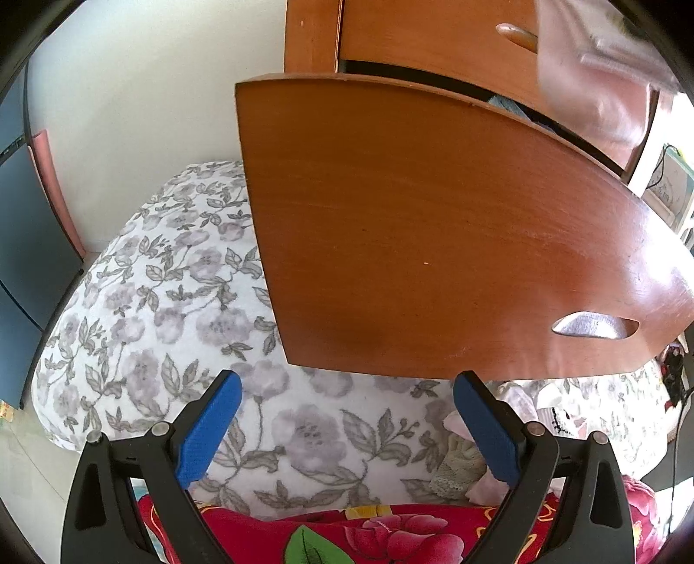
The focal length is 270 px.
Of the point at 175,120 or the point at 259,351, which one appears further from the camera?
the point at 175,120

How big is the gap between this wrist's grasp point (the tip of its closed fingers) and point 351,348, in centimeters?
1.0

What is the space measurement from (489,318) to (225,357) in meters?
0.270

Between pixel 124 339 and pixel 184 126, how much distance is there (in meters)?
0.610

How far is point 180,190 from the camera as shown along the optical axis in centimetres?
49.6

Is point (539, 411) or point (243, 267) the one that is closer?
point (539, 411)

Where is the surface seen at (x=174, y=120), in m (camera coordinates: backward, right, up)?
(-0.504, -0.483, 0.498)

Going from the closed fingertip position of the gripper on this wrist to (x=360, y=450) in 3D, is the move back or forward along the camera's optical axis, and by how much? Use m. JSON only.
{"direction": "forward", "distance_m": 0.098}

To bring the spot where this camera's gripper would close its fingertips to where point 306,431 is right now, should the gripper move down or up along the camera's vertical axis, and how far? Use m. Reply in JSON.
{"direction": "down", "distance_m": 0.096}

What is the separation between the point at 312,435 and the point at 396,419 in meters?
0.087

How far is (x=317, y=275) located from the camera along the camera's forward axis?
0.302ft

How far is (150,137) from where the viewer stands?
0.533 m

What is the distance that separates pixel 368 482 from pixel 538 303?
0.714 ft

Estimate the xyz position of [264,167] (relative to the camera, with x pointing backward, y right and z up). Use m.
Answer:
(-0.061, -0.021, 0.034)

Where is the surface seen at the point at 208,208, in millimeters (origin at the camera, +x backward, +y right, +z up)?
(-449, -269, 175)

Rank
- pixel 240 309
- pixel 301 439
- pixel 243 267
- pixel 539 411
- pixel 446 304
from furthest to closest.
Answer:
pixel 243 267 → pixel 240 309 → pixel 301 439 → pixel 539 411 → pixel 446 304

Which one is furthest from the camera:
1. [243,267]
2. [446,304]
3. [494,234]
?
[243,267]

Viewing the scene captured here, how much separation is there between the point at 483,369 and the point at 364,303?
0.095 m

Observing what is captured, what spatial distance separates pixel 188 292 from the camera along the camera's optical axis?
32.5 centimetres

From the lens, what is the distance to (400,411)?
25.5 cm

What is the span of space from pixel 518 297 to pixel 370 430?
0.206 metres

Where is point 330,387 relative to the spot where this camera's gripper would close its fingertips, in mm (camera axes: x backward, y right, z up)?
(-137, -16, -58)

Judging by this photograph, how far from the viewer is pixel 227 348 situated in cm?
28.3

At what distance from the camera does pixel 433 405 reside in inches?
10.26

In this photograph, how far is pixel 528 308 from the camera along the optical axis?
0.094m

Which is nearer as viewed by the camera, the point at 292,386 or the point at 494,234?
the point at 494,234

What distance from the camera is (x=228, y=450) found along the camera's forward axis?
8.41 inches
